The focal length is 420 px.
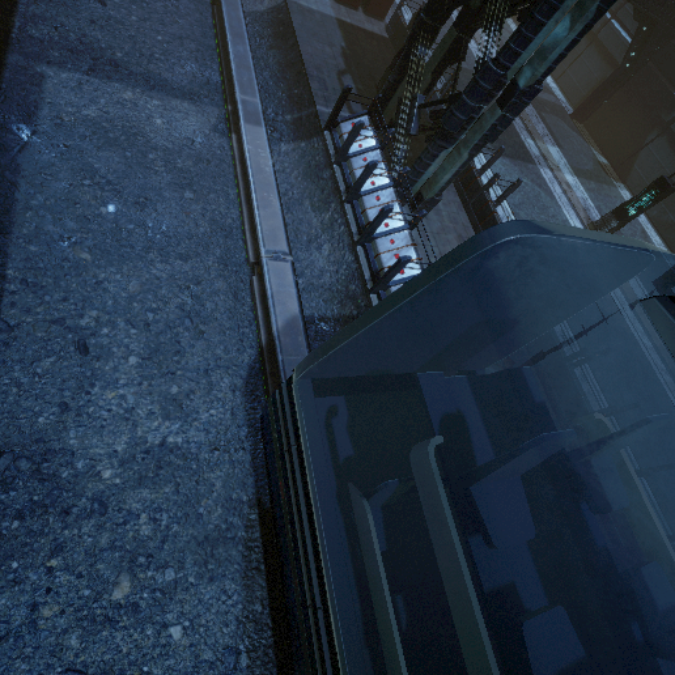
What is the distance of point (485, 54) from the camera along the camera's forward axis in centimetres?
717

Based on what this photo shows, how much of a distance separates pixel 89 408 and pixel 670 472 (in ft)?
40.7

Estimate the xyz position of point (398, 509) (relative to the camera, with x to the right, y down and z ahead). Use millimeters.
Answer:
(718, 2038, 5182)

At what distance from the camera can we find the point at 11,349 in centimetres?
627

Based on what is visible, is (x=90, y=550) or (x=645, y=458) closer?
(x=90, y=550)

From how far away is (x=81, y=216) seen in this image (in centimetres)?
765

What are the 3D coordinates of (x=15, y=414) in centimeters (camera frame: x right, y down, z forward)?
(-464, 108, 597)

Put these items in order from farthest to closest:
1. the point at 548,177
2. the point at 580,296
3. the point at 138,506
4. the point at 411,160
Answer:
the point at 548,177 → the point at 411,160 → the point at 138,506 → the point at 580,296

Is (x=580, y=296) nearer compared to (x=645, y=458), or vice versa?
(x=580, y=296)

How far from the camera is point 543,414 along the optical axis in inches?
167

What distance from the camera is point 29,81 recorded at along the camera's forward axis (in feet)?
27.5

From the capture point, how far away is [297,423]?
15.0 feet

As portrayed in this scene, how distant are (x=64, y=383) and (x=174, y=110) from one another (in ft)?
23.6

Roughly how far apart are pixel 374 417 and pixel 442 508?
8.68 feet

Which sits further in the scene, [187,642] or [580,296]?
[187,642]

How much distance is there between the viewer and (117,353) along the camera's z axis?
6.93 metres

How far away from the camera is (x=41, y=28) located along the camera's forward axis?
9138 millimetres

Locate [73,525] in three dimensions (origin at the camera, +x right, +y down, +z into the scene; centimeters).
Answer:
(-359, 253, 577)

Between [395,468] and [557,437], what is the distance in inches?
116

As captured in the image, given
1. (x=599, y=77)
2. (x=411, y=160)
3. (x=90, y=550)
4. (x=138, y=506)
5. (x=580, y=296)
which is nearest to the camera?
(x=580, y=296)

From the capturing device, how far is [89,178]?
806 cm

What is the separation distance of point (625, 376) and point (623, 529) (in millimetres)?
4525

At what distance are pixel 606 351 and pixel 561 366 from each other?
3.27 ft
